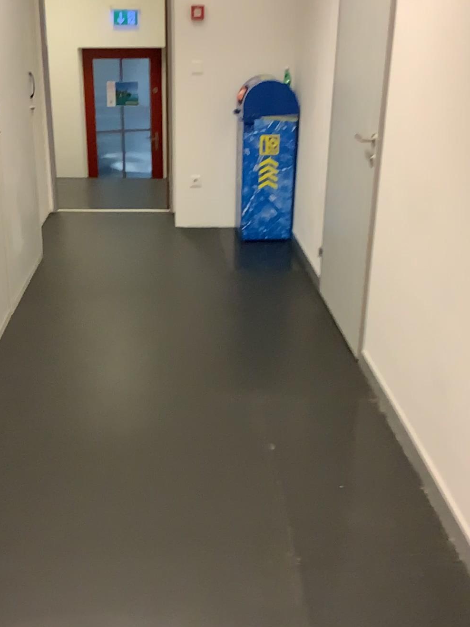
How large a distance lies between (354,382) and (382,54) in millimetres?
1375

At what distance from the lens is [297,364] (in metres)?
3.50

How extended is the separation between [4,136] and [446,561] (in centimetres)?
282

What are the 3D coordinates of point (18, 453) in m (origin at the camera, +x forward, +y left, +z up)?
(2.74, 0.78, -0.50)

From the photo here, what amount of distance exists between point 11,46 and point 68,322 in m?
1.53

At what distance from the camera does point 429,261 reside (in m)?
2.62

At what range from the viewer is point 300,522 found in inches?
96.1

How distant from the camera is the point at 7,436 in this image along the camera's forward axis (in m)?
2.85

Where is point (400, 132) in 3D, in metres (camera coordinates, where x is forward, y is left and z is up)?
(2.94, -0.63, 0.69)

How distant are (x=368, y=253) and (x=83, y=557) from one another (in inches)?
71.3

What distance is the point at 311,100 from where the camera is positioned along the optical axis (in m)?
4.79

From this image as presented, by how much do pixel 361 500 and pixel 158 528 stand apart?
0.68 metres

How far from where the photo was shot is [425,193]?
8.69 ft

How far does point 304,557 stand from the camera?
228 cm

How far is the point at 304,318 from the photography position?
4.02 meters

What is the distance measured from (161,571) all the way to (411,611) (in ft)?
2.28

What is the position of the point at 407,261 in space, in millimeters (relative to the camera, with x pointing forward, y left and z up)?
(2854, -640, 194)

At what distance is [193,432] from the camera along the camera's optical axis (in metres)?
2.93

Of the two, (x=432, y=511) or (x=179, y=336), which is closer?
(x=432, y=511)
